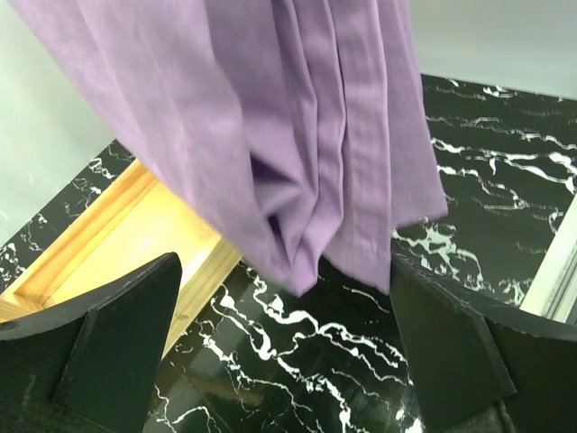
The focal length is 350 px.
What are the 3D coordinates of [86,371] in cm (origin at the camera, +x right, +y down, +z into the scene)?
(-4.7, 3.5, 7.9)

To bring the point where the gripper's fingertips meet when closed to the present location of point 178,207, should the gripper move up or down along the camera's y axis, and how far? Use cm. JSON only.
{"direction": "up", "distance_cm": 3.8}

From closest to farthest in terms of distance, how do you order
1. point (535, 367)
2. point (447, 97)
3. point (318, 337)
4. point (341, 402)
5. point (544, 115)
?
point (535, 367) → point (341, 402) → point (318, 337) → point (544, 115) → point (447, 97)

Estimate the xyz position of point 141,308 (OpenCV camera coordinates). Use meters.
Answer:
(-0.046, 0.028, 0.109)

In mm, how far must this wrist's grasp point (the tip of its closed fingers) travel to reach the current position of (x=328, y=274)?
246

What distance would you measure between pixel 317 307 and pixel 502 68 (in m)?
0.40

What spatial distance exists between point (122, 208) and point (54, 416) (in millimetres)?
507

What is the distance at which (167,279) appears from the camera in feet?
0.43

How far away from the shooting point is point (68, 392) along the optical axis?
7.3 cm

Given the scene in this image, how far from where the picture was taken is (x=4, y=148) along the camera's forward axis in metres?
0.56

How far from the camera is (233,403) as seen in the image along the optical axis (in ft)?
1.13

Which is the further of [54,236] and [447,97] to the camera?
[54,236]

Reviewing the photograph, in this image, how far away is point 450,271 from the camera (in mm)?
348

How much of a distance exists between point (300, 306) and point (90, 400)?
307 mm

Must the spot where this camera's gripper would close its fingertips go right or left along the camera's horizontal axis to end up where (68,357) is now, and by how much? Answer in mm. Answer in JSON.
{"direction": "left", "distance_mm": 45}

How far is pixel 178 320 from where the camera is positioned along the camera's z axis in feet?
1.28

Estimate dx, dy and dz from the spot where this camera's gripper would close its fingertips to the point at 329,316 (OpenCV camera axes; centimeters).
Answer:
(4.3, 8.0, 21.3)

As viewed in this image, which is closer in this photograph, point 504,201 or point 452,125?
point 504,201

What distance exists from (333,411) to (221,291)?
18.2 cm

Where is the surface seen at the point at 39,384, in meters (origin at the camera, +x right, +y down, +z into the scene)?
(-0.046, 0.031, 0.064)

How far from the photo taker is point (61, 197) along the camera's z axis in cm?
63.2

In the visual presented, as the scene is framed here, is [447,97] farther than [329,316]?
Yes

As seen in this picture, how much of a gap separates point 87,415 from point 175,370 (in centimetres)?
33.5

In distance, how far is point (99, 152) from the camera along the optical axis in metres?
0.67

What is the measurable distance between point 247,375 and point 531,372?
0.33 m

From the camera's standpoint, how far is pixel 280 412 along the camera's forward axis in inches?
12.86

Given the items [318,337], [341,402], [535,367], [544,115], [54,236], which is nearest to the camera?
[535,367]
